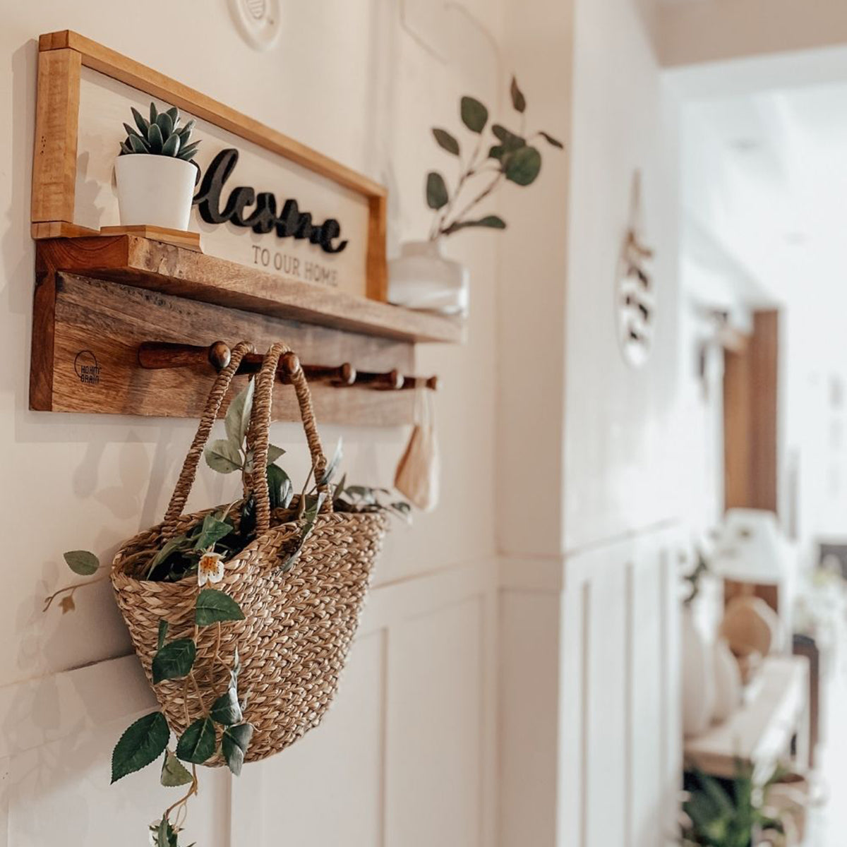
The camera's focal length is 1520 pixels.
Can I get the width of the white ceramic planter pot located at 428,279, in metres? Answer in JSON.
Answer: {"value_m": 0.12}
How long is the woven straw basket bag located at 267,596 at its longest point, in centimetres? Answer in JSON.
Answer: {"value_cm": 45}
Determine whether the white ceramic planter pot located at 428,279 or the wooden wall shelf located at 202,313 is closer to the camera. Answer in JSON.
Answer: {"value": "wooden wall shelf"}
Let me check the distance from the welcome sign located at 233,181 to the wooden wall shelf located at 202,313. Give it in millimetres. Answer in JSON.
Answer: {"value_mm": 190}
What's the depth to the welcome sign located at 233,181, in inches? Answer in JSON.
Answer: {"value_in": 73}
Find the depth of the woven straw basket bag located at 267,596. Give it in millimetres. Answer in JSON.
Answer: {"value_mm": 1623}
